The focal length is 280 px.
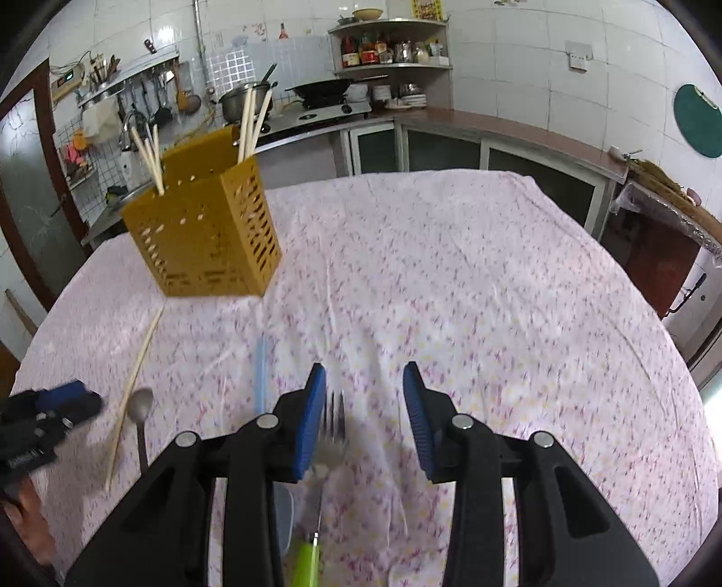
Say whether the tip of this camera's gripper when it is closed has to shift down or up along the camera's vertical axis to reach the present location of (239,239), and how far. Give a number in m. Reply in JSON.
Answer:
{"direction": "up", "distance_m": 0.089}

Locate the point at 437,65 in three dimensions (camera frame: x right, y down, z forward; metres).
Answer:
(0.470, -1.431, 1.222)

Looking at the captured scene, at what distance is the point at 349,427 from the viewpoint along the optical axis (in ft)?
0.558

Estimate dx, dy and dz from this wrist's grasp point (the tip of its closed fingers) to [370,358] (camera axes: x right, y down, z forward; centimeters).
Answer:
(0.6, 1.0, 8.1)

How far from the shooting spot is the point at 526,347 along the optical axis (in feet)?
0.639

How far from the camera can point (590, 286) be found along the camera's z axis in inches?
9.00

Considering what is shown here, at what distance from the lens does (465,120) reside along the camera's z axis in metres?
1.050

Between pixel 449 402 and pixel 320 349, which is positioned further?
pixel 320 349

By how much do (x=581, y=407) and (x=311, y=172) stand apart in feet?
4.353

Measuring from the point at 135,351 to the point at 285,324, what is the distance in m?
0.192

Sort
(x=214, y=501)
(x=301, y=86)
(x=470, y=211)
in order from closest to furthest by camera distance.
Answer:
(x=214, y=501)
(x=470, y=211)
(x=301, y=86)

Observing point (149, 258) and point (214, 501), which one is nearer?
point (214, 501)

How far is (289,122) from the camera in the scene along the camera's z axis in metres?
1.012

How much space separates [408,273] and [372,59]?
1.730 meters

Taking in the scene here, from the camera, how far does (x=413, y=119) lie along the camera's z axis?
44.93 inches

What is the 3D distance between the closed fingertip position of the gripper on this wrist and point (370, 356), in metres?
0.082

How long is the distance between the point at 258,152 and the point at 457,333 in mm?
1123

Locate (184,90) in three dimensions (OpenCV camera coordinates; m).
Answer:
(-0.919, -1.076, 0.914)

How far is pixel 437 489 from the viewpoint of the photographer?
132 mm

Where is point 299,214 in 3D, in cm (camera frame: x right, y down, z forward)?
(-9.5, -12.7, 40.6)

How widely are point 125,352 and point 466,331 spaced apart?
0.362 meters

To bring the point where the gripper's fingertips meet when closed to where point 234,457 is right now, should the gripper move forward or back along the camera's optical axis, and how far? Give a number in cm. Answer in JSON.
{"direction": "back", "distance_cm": 7.0}

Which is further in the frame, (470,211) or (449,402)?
(470,211)

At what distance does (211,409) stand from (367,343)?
0.139 m

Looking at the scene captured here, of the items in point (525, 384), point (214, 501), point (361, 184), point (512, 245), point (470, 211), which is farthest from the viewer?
point (361, 184)

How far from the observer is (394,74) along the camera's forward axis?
1.474 m

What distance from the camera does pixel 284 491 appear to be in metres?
0.138
